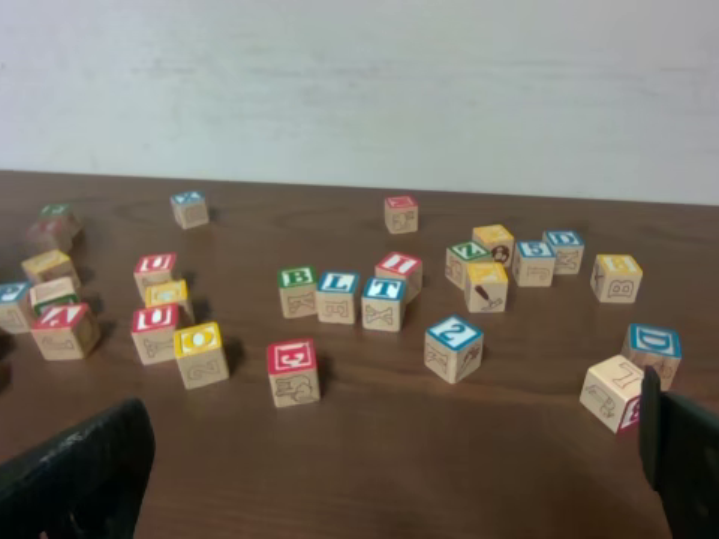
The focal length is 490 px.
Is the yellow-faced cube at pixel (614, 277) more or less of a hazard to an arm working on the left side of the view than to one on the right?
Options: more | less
less
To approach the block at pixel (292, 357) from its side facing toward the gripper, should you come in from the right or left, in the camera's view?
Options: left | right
right
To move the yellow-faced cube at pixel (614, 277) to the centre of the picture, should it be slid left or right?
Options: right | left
left
